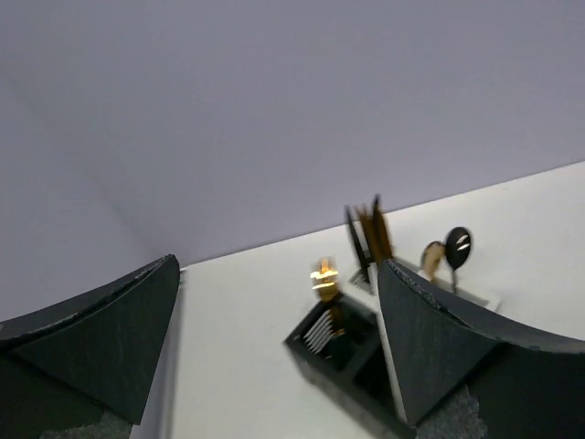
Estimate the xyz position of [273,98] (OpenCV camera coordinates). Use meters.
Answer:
(-0.027, -0.191, 0.554)

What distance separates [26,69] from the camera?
1.588ft

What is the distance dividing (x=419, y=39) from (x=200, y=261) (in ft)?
1.93

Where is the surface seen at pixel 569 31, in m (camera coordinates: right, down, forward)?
(0.422, -0.289, 0.539)

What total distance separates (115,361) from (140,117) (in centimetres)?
52.7

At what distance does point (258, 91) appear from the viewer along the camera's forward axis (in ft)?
1.78

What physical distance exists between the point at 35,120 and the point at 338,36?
0.46m

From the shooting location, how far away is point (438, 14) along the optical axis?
0.50m

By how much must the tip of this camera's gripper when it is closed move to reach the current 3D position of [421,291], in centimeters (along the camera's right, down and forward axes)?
(4.4, 0.3, -4.5)

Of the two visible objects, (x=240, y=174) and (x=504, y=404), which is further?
(x=240, y=174)

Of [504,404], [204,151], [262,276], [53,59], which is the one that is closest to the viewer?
[504,404]

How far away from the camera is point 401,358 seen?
0.389ft

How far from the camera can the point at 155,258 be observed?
0.77 m

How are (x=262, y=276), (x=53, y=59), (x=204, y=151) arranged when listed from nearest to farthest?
(x=53, y=59)
(x=204, y=151)
(x=262, y=276)

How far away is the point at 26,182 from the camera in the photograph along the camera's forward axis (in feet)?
1.54

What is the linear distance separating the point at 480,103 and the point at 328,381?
0.51 metres

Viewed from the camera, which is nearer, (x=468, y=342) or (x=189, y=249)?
(x=468, y=342)

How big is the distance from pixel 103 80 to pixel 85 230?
0.757 feet

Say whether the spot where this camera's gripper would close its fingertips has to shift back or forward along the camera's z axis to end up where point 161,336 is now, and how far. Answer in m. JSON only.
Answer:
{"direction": "back", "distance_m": 0.019}

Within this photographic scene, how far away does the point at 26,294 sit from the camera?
1.386 feet

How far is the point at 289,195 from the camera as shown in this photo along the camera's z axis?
69.4 cm

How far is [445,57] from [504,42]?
0.294 ft

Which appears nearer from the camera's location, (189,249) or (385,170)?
(385,170)

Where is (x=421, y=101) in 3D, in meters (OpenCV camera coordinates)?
(0.216, -0.200, 0.589)

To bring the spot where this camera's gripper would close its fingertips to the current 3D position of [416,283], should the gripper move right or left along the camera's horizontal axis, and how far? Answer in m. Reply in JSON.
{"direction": "right", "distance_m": 0.045}

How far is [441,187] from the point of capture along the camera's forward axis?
73.0 centimetres

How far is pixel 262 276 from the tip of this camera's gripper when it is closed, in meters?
0.58
